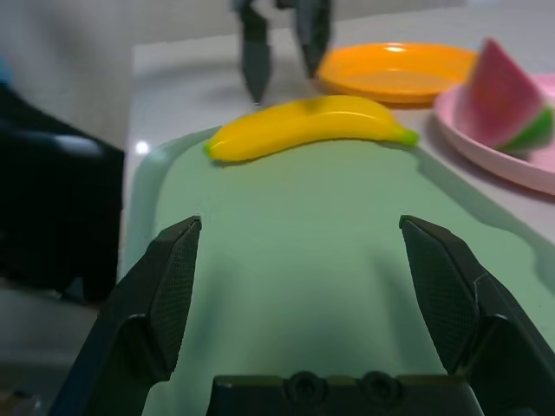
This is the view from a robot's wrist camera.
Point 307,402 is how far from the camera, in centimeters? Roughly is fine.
6
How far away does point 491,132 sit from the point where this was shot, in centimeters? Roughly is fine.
23
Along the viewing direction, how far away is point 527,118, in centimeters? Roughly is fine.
20
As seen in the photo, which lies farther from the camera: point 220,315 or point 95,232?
point 95,232
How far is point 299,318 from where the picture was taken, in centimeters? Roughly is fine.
14
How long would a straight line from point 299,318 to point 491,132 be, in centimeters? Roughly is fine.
19
